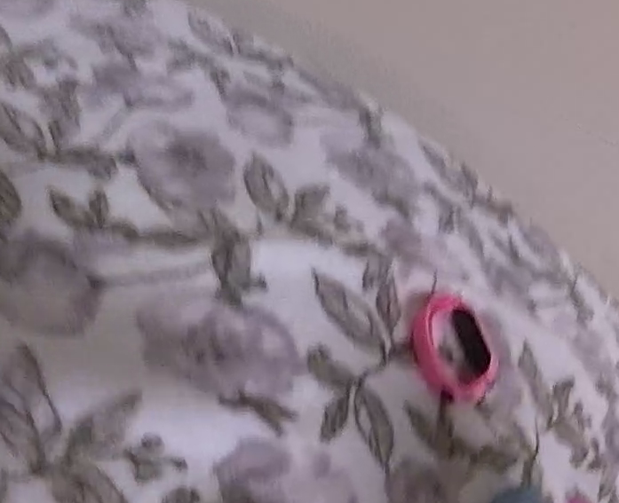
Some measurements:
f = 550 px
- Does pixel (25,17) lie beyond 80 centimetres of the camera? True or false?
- false
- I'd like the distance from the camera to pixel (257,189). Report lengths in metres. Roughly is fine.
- 0.32 metres from the camera.
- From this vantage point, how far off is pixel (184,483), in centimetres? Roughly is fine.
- The depth is 20 centimetres.
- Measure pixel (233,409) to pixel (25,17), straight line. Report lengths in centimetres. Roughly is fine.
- About 33 centimetres, straight-line.
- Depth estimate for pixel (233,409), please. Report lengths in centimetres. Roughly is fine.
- Close to 22 centimetres.
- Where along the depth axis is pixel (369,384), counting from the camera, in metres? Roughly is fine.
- I'd estimate 0.27 metres.
